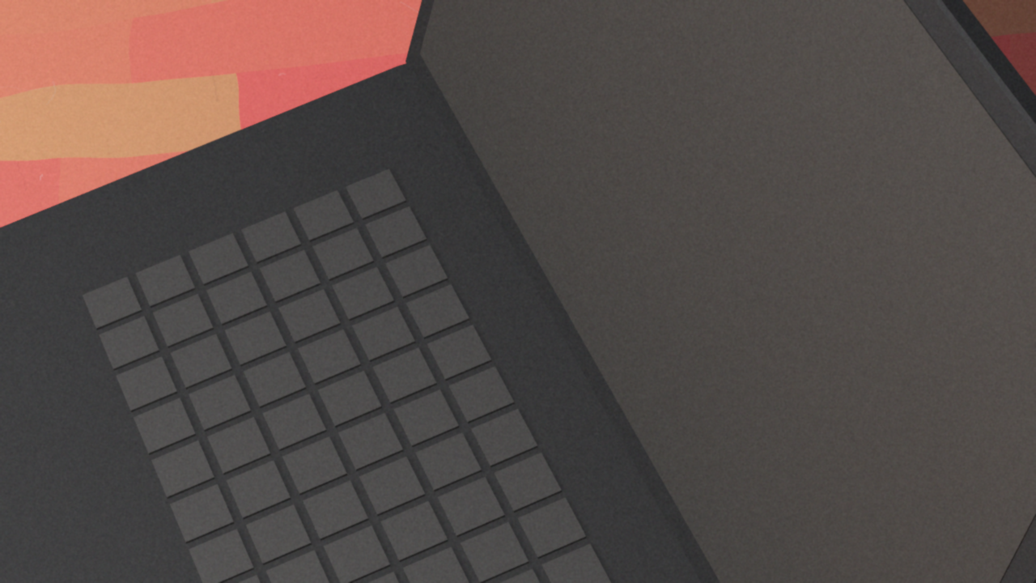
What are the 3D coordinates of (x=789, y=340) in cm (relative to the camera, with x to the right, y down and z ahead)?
(7.5, 1.3, 78.9)

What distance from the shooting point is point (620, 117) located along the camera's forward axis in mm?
863

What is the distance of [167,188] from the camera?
980mm

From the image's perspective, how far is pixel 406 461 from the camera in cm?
89.2

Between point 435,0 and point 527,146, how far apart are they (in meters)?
0.08

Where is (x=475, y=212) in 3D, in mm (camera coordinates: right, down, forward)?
(-14, -26, 953)

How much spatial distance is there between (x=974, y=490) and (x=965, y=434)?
0.046 feet

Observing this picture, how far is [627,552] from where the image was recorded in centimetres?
86.0

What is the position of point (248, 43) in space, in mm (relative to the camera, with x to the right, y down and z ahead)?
(-97, -89, 1034)

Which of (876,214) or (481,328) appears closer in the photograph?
(876,214)

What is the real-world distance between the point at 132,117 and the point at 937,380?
0.39 meters

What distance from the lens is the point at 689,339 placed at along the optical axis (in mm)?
839

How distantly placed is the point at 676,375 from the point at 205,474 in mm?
157

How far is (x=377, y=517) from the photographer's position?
2.892 ft

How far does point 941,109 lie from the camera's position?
712 mm

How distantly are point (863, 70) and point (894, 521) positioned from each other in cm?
11.8

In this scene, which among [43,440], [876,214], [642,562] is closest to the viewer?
[876,214]

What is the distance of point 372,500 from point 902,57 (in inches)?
9.72

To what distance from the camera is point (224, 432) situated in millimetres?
909

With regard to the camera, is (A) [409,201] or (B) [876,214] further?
(A) [409,201]

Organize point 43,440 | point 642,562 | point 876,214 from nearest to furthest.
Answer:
point 876,214 → point 642,562 → point 43,440

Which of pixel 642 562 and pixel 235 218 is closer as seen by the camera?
pixel 642 562

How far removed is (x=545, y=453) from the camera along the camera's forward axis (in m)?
0.89
